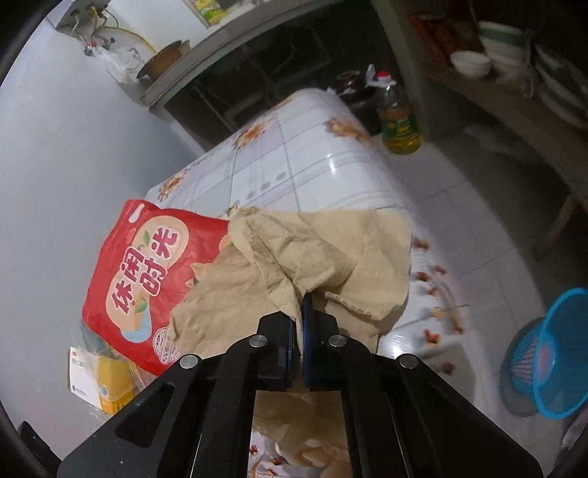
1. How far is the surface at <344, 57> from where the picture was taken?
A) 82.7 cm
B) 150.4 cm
A) 82.7 cm
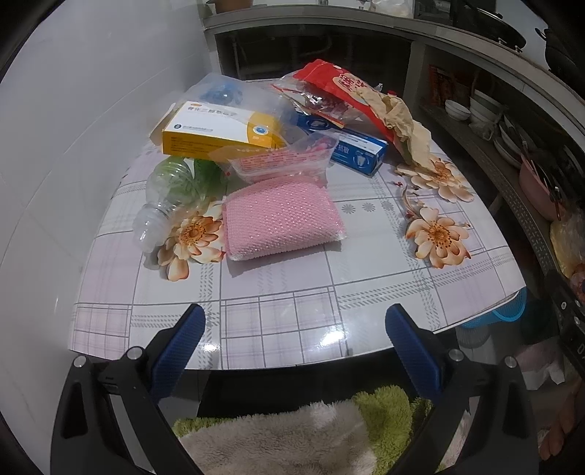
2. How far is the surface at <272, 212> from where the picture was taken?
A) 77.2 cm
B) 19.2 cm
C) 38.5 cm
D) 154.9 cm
B) 19.2 cm
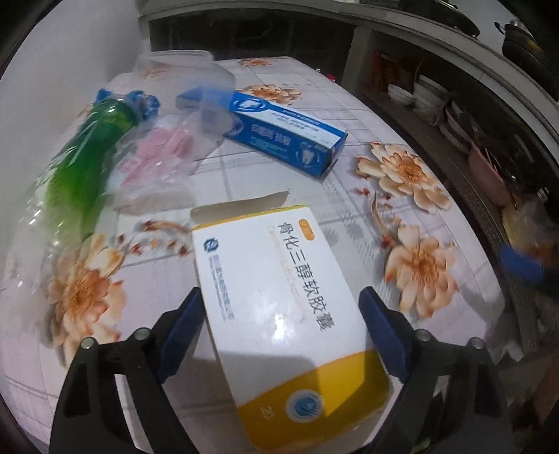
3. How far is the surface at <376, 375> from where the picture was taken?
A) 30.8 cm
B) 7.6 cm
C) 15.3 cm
B) 7.6 cm
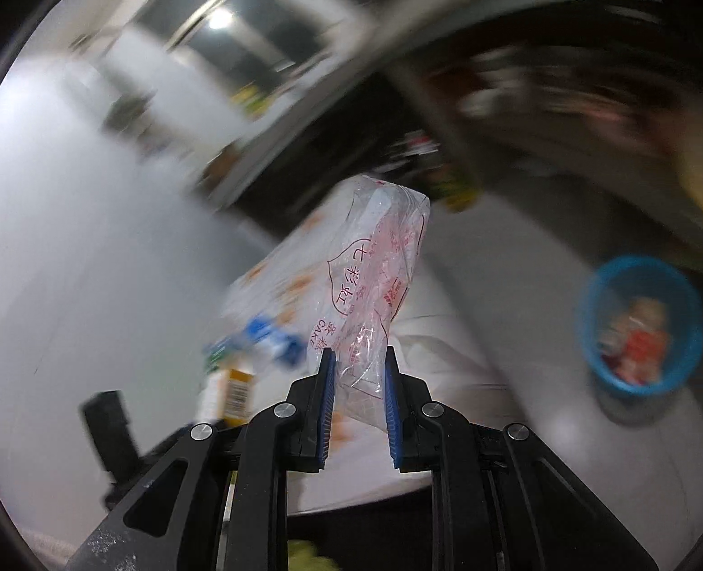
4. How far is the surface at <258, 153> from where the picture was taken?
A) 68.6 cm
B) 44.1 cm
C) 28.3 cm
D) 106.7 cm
D) 106.7 cm
